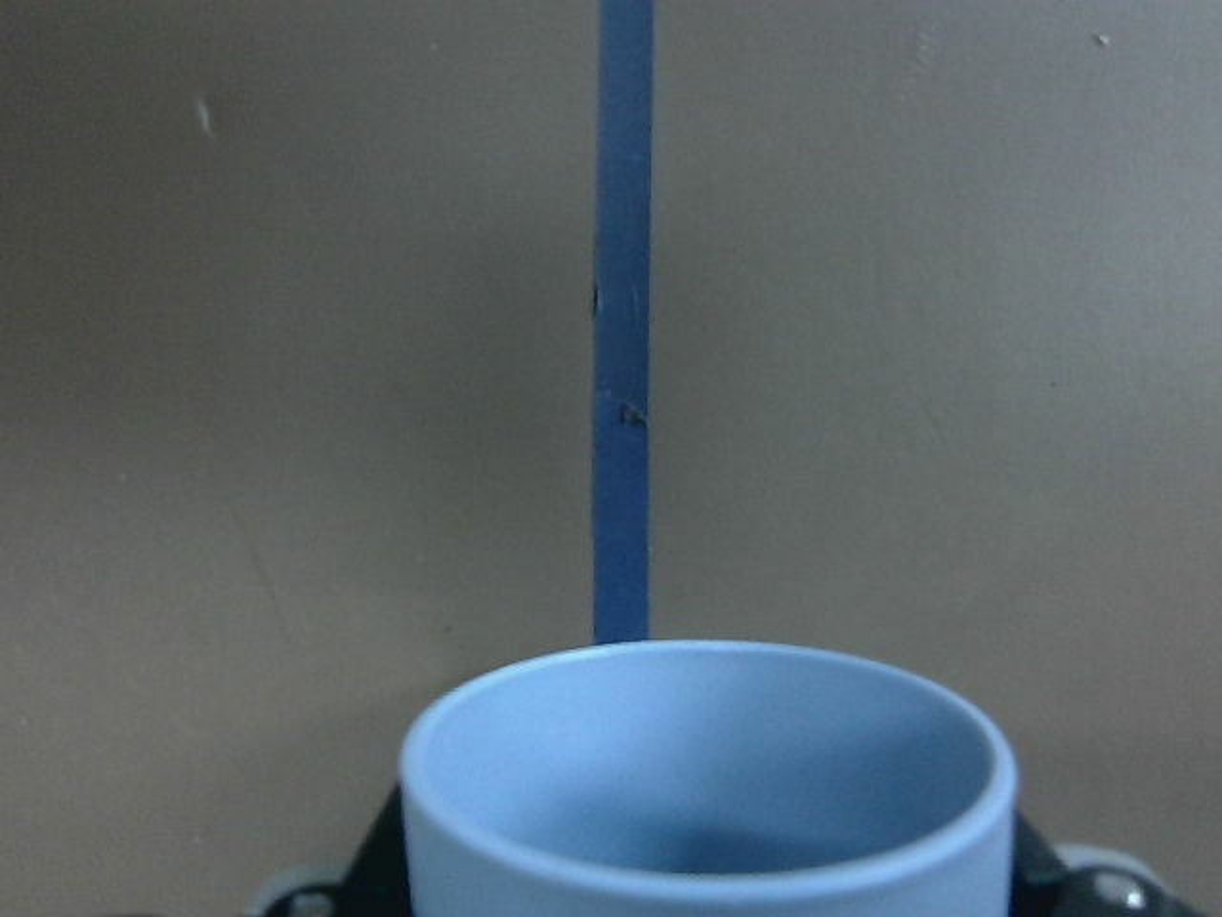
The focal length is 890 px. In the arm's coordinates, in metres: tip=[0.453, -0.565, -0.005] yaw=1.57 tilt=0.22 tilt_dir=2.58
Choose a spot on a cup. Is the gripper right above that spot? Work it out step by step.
Cup: pixel (676, 778)
Where the gripper would land: (681, 780)
Offset right in the image ~ -0.002 m
Offset up in the image ~ 0.003 m
Image right, in the arm's axes = (cos(yaw), sin(yaw)) = (cos(1.57), sin(1.57)) = (0.001, 1.000)
Image up, in the arm's axes = (-sin(yaw), cos(yaw)) = (-1.000, 0.001)
Move = offset right * image right + offset up * image up = -0.002 * (0.001, 1.000) + 0.003 * (-1.000, 0.001) = (-0.003, -0.002) m
New position = tip + move = (0.453, -0.565) + (-0.003, -0.002) = (0.450, -0.567) m
Distance to move = sqrt((-0.003)**2 + (-0.002)**2) = 0.004 m
Lined up (within 0.02 m)? 0.004 < 0.02, so yes
